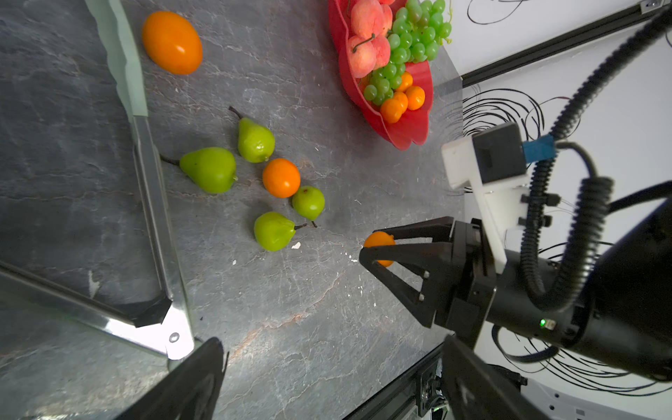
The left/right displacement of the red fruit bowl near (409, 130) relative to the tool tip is 0.120 m right.
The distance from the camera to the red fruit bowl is 0.368 m.
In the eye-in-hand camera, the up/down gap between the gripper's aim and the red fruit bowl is 0.029 m up.
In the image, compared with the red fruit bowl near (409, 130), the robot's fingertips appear lower.
